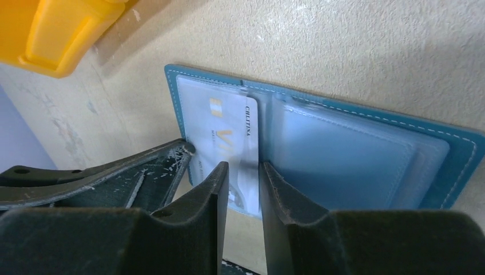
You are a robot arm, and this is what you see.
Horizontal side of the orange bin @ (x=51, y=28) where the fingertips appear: right
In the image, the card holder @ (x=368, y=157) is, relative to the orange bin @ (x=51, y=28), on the right.
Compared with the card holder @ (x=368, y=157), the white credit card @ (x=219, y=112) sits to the left in the photo.
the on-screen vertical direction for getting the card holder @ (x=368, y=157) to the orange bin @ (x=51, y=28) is up
